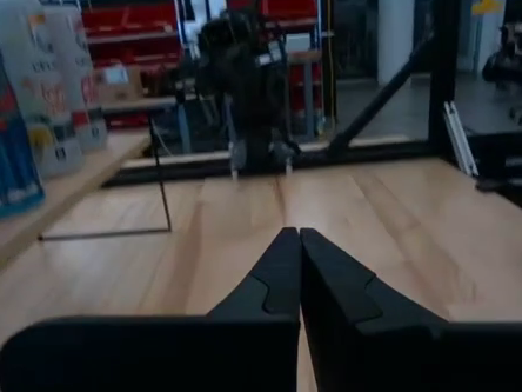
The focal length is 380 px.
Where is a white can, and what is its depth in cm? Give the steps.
Pixel: (62, 15)
Edges: (60, 6), (96, 148)
Size in the image = sqrt((96 - 60)^2 + (148 - 6)^2) = 146 px
True size ≈ 14.9 cm
Distance from the camera = focal length * true size / size in the image = 380 * 14.9 / 146 = 38.8 cm
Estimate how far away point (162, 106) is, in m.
2.784
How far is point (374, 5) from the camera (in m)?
4.698
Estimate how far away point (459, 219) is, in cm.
51.6
